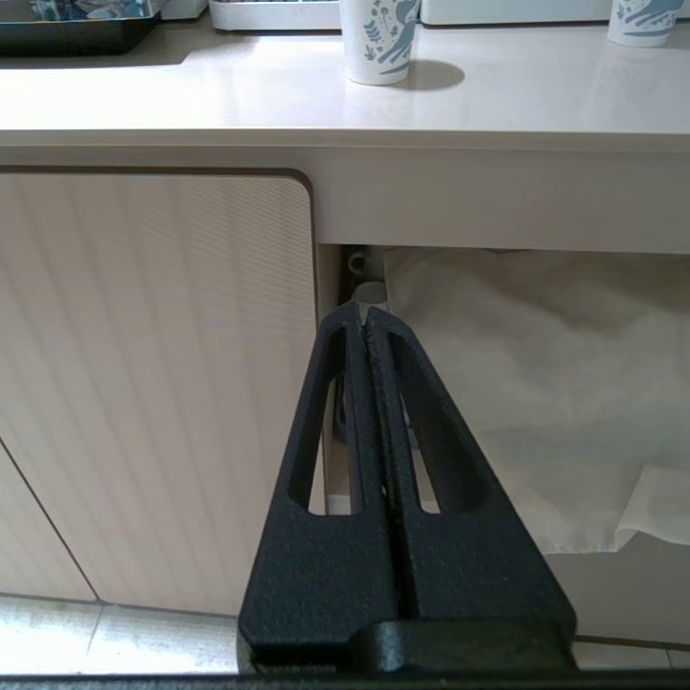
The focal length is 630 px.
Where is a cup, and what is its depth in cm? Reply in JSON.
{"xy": [382, 60], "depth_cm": 51.0}
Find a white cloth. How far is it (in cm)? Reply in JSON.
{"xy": [685, 389], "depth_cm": 73.3}
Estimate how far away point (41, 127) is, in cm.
49.0
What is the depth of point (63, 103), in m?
0.53
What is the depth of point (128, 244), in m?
0.55
